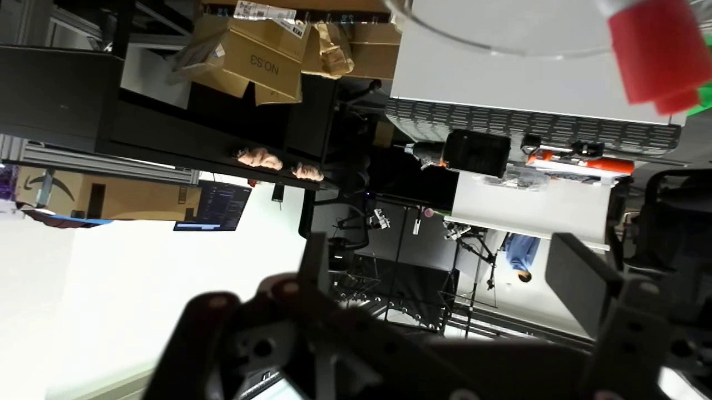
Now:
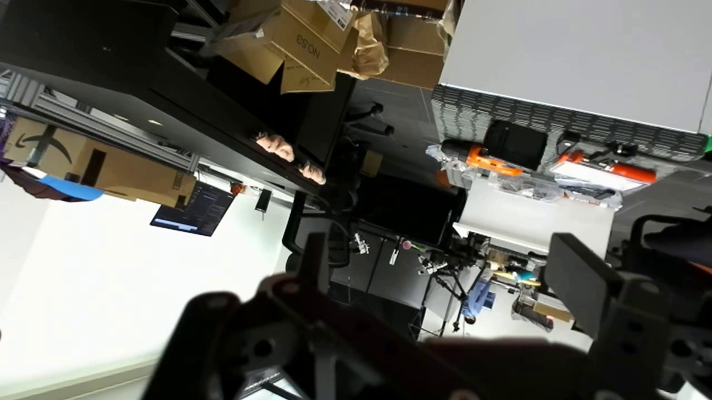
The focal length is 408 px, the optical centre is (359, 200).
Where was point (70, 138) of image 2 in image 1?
[68, 177]
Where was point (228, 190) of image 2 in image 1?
[244, 183]
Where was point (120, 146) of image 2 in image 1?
[118, 176]
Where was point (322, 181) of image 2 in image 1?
[320, 177]
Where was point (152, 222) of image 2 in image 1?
[175, 228]
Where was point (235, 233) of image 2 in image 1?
[258, 222]
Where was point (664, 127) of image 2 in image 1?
[632, 121]
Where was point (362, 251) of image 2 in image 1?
[384, 226]
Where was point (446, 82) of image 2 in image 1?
[398, 96]
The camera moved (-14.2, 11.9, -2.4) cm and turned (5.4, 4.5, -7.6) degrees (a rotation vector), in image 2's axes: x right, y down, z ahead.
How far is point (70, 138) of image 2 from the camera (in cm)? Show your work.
Same point in image 1: (68, 177)
Lens distortion: small
Corrected for the turn = (68, 177) rotated by (-5.4, -4.5, 7.6) degrees = (22, 173)
Shift in x = 22 - 70 = -48 px
Pixels from centre = 22 - 359 = -337 px
Depth = (focal length × move right - pixels from centre × move ahead) / shift = (408 × (-14.2) - (-337) × (-2.4)) / (-48) = (-5793.6 - 808.8) / (-48) = -6602.4 / (-48) = 137.5 cm
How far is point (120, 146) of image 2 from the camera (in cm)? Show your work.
Same point in image 1: (118, 176)
Lens distortion: small
Corrected for the turn = (118, 176) rotated by (-5.4, -4.5, 7.6) degrees = (77, 179)
Shift in x = 77 - 120 = -43 px
Pixels from centre = 77 - 359 = -282 px
Depth = (focal length × move right - pixels from centre × move ahead) / shift = (408 × (-14.2) - (-282) × (-2.4)) / (-43) = (-5793.6 - 676.8) / (-43) = -6470.4 / (-43) = 150.5 cm
